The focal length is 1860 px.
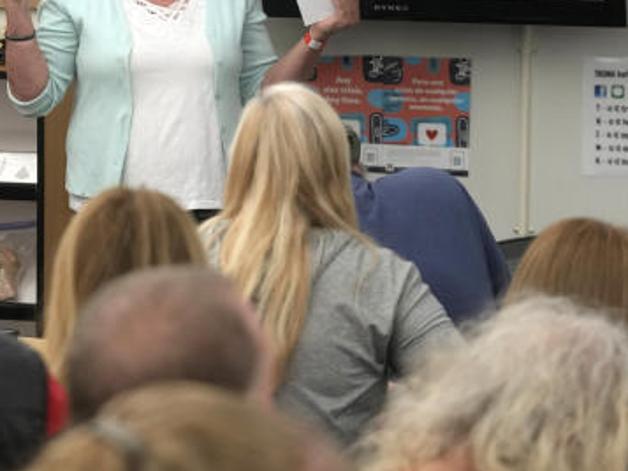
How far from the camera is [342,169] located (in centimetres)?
340

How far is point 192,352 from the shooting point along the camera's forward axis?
204 cm

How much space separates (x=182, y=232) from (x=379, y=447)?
0.65 m

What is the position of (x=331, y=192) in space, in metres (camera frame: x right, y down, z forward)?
(0.03, -0.08, 3.38)

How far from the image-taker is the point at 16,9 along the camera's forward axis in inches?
201

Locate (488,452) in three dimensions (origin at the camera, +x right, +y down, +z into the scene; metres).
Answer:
(0.20, 0.25, 2.23)

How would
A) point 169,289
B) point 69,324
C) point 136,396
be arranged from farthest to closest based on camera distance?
1. point 69,324
2. point 169,289
3. point 136,396

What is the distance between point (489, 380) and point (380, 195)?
1.67 meters

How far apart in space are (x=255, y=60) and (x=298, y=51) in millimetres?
129

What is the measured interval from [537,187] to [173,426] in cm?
490

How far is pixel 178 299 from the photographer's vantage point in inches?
81.0

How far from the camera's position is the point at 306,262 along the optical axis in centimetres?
329

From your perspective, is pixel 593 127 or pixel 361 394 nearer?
pixel 361 394

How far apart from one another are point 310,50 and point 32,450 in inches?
131

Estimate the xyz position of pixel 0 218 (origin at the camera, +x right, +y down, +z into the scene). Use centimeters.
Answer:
(-111, -6, 659)

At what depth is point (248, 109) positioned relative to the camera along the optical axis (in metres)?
3.40

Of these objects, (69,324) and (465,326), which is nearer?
(69,324)

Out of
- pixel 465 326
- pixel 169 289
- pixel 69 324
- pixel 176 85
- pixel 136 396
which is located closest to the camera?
pixel 136 396

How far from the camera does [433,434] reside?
2.29 metres

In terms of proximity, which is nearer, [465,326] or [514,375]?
[514,375]

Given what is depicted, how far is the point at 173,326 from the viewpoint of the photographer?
2039 mm

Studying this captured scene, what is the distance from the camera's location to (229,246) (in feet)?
10.9

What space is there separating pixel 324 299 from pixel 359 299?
0.06 meters
